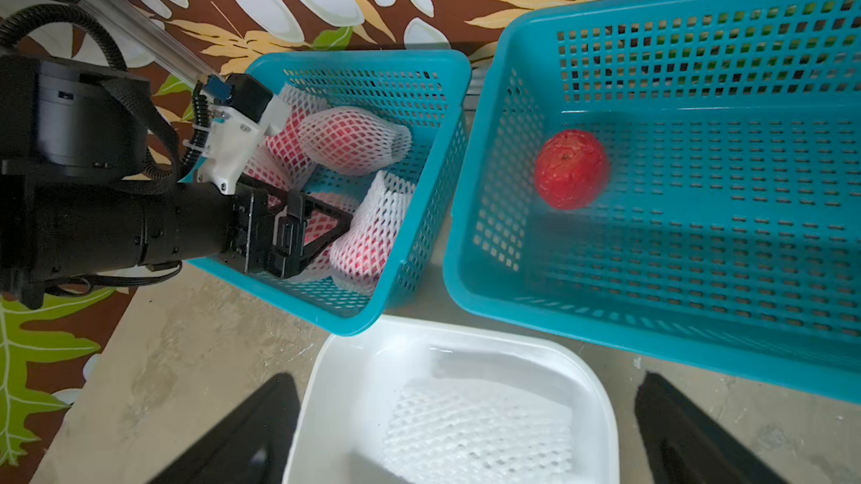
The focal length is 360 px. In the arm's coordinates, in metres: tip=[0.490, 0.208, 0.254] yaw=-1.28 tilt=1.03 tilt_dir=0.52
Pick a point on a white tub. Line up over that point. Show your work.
White tub: at (337, 370)
Spot straight below the gripper: (567, 410)
Offset right in the picture ≈ -0.197 m
Offset up in the picture ≈ 0.026 m
Picture right, in the arm's axes = (cos(yaw), sin(yaw)) = (cos(-1.28), sin(-1.28)) = (0.287, -0.958)
Picture up, in the arm's axes = (-sin(yaw), cos(yaw)) = (0.958, 0.287)
Move = offset right * picture right + offset up * picture up = -0.197 * (0.287, -0.958) + 0.026 * (0.958, 0.287) = (-0.032, 0.196) m
Target = tip + move = (0.490, 0.208) + (-0.032, 0.196) = (0.458, 0.404) m
Length of the move = sqrt((-0.032)^2 + 0.196^2) = 0.199 m
Lined up before the move (within 0.02 m)? 0.199 >= 0.02, so no
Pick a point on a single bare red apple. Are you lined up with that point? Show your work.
Single bare red apple: at (571, 170)
Spot straight below the gripper: (567, 410)
Offset right in the picture ≈ 0.033 m
Offset up in the picture ≈ 0.165 m
Picture right, in the arm's axes = (cos(yaw), sin(yaw)) = (cos(-1.28), sin(-1.28)) = (0.287, -0.958)
Picture up, in the arm's axes = (-sin(yaw), cos(yaw)) = (0.958, 0.287)
Move = offset right * picture right + offset up * picture up = 0.033 * (0.287, -0.958) + 0.165 * (0.958, 0.287) = (0.168, 0.016) m
Target = tip + move = (0.490, 0.208) + (0.168, 0.016) = (0.658, 0.224) m
Length of the move = sqrt(0.168^2 + 0.016^2) = 0.169 m
Lined up (within 0.02 m)? 0.169 >= 0.02, so no
